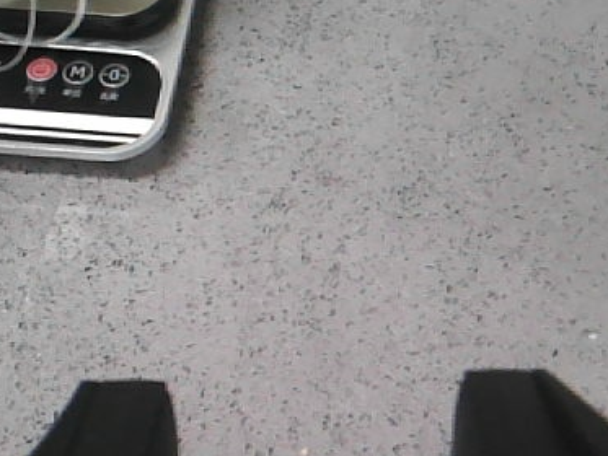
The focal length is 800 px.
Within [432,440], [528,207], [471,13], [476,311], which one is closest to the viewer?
[432,440]

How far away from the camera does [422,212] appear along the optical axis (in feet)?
1.004

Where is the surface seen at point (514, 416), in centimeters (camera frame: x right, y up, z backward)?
(2.5, -2.3, -9.8)

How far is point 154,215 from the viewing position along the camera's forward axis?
1.003ft

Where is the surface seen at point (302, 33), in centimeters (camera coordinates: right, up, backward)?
(-0.1, 8.7, -35.8)

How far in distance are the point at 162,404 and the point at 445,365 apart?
18.6 cm

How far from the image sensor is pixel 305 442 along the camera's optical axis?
0.259 meters

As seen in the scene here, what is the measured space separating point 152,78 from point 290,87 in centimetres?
6.0

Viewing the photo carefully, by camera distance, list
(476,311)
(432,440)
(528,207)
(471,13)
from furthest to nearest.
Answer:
(471,13)
(528,207)
(476,311)
(432,440)

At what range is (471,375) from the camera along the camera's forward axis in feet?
0.361

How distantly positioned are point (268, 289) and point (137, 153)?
7.1 cm

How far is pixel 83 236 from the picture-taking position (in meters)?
0.301

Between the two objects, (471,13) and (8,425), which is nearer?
(8,425)

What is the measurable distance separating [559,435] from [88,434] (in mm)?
54

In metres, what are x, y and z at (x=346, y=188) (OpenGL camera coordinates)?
(0.017, 0.016, -0.312)

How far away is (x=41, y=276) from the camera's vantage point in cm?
29.2

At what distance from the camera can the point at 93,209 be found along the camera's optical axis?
1.009ft

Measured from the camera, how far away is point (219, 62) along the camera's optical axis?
348mm

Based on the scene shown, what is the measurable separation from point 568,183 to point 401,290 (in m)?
0.082

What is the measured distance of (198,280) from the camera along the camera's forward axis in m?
0.290

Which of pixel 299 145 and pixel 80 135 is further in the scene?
pixel 299 145

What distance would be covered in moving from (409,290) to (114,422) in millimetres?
202

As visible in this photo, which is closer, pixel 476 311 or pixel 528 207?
pixel 476 311
